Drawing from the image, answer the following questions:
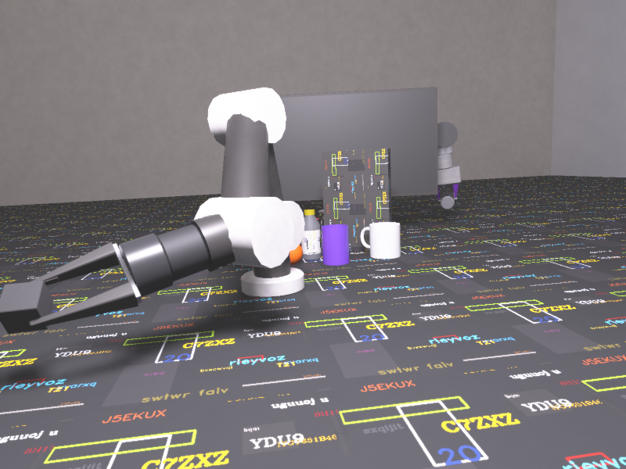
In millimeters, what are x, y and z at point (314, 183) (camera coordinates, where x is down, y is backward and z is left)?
(-182, -1624, -4)

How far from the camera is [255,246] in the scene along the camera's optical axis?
0.634m

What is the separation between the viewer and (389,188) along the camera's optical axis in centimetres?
132.1

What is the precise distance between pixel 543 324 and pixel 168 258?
57.6 centimetres

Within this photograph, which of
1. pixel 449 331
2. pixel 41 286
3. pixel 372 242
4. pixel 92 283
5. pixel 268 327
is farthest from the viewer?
pixel 372 242

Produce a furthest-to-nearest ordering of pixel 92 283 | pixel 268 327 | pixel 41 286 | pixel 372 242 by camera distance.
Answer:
1. pixel 372 242
2. pixel 92 283
3. pixel 268 327
4. pixel 41 286

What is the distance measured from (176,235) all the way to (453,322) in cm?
45.6

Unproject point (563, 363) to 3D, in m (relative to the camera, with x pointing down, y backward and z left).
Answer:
(0.165, -0.583, -0.320)

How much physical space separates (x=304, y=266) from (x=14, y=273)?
0.821 meters

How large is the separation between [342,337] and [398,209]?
5.860 feet

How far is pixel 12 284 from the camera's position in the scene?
1.839 feet

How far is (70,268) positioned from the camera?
0.604 m

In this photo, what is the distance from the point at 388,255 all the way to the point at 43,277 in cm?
85.6

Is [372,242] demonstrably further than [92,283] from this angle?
Yes

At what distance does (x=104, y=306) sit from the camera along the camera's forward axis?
22.47 inches

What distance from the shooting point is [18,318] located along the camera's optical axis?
54.5 cm

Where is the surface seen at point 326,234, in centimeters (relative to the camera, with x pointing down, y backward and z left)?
(0.1, -119.2, -3.6)

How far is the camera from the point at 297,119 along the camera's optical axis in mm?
1591

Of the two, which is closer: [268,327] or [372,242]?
[268,327]

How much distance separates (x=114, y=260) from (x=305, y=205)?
233.4 cm

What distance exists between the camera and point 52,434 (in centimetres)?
48.0

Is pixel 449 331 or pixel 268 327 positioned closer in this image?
pixel 449 331

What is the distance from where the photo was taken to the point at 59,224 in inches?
98.01
